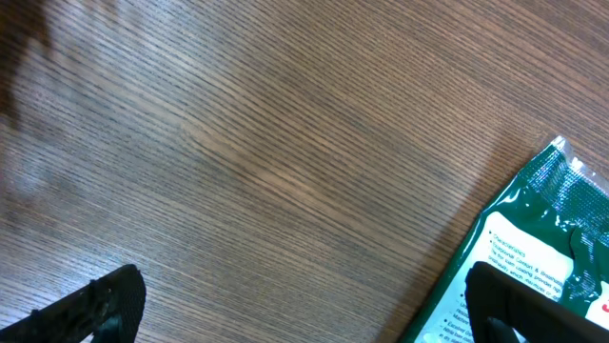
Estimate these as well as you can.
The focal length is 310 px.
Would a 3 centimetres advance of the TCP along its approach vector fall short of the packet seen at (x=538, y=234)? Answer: Yep.
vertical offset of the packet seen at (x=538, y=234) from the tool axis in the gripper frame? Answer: Move the gripper 3.3 centimetres down.
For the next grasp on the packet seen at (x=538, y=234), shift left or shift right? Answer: Right, judging by the image.
